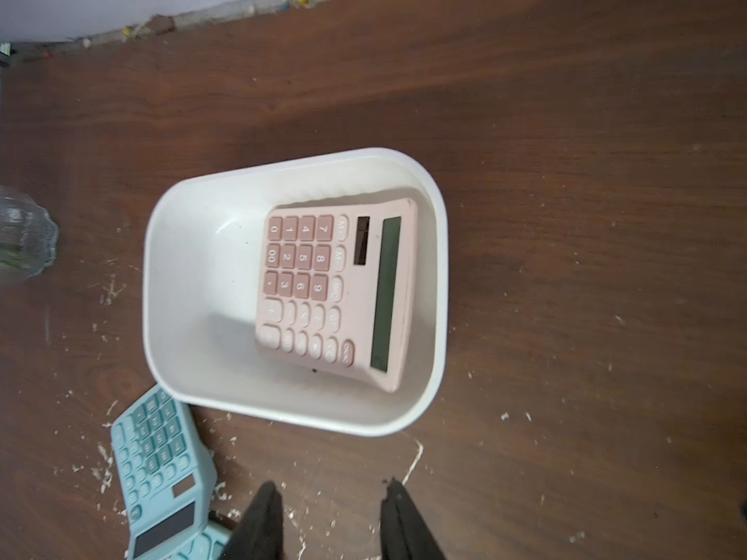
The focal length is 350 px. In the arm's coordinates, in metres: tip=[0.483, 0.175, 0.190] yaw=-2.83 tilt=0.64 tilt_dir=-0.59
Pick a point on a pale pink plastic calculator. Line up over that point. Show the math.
Pale pink plastic calculator: at (337, 270)
Spot straight below the gripper: (414, 405)
Error right in the picture ≈ -0.063 m
Error up in the picture ≈ 0.077 m
Picture right, in the arm's axes = (cos(yaw), sin(yaw)) = (cos(-2.83), sin(-2.83)) = (-0.952, -0.307)
Picture up, in the arm's axes = (-sin(yaw), cos(yaw)) = (0.307, -0.952)
Move = error right * picture right + error up * picture up = -0.063 * (-0.952, -0.307) + 0.077 * (0.307, -0.952) = (0.084, -0.054) m
Goal = tip + move = (0.483, 0.175) + (0.084, -0.054) = (0.567, 0.121) m
Length of the move = sqrt(0.084^2 + (-0.054)^2) = 0.100 m
Already lined up (within 0.02 m)? 0.100 >= 0.02, so no
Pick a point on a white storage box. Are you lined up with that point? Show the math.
White storage box: at (208, 364)
Spot straight below the gripper: (414, 405)
Error right in the picture ≈ -0.188 m
Error up in the picture ≈ 0.005 m
Picture right, in the arm's axes = (cos(yaw), sin(yaw)) = (cos(-2.83), sin(-2.83)) = (-0.952, -0.307)
Picture up, in the arm's axes = (-sin(yaw), cos(yaw)) = (0.307, -0.952)
Move = error right * picture right + error up * picture up = -0.188 * (-0.952, -0.307) + 0.005 * (0.307, -0.952) = (0.181, 0.053) m
Goal = tip + move = (0.483, 0.175) + (0.181, 0.053) = (0.664, 0.228) m
Length of the move = sqrt(0.181^2 + 0.053^2) = 0.189 m
Lined up (within 0.02 m)? 0.189 >= 0.02, so no
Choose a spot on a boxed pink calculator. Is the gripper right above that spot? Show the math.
Boxed pink calculator: at (295, 329)
Spot straight below the gripper: (414, 405)
Error right in the picture ≈ -0.103 m
Error up in the picture ≈ 0.035 m
Picture right, in the arm's axes = (cos(yaw), sin(yaw)) = (cos(-2.83), sin(-2.83)) = (-0.952, -0.307)
Picture up, in the arm's axes = (-sin(yaw), cos(yaw)) = (0.307, -0.952)
Move = error right * picture right + error up * picture up = -0.103 * (-0.952, -0.307) + 0.035 * (0.307, -0.952) = (0.109, -0.002) m
Goal = tip + move = (0.483, 0.175) + (0.109, -0.002) = (0.592, 0.173) m
Length of the move = sqrt(0.109^2 + (-0.002)^2) = 0.109 m
Lined up (within 0.02 m)? 0.109 >= 0.02, so no
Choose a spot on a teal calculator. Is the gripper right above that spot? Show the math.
Teal calculator: at (166, 471)
Spot straight below the gripper: (414, 405)
Error right in the picture ≈ -0.248 m
Error up in the picture ≈ -0.098 m
Picture right, in the arm's axes = (cos(yaw), sin(yaw)) = (cos(-2.83), sin(-2.83)) = (-0.952, -0.307)
Picture up, in the arm's axes = (-sin(yaw), cos(yaw)) = (0.307, -0.952)
Move = error right * picture right + error up * picture up = -0.248 * (-0.952, -0.307) + (-0.098) * (0.307, -0.952) = (0.206, 0.169) m
Goal = tip + move = (0.483, 0.175) + (0.206, 0.169) = (0.689, 0.344) m
Length of the move = sqrt(0.206^2 + 0.169^2) = 0.266 m
Lined up (within 0.02 m)? 0.266 >= 0.02, so no
